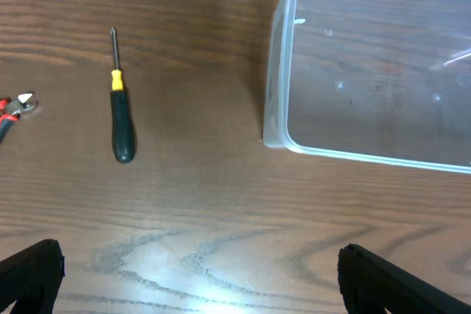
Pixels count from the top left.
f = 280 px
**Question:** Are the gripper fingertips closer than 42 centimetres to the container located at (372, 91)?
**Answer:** Yes

